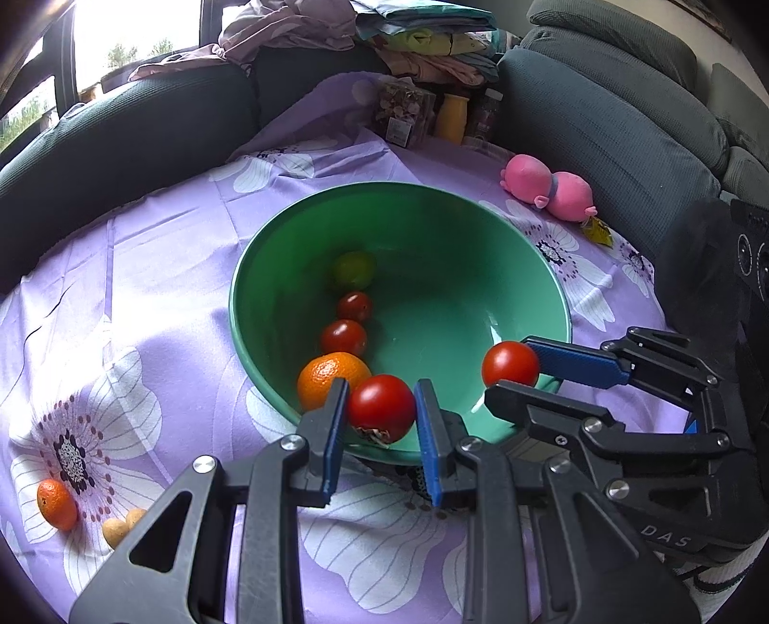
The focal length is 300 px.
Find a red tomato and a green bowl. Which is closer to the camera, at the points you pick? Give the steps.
Red tomato: at (383, 406), depth ≈ 10.3 cm
Green bowl: at (460, 282), depth ≈ 24.8 cm
Compare the depths: 10.3 < 24.8
Answer: red tomato
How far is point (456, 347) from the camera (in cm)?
22.3
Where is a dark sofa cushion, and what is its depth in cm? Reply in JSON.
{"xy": [564, 120], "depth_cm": 45.3}
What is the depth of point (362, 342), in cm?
19.4
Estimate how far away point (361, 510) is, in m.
0.117
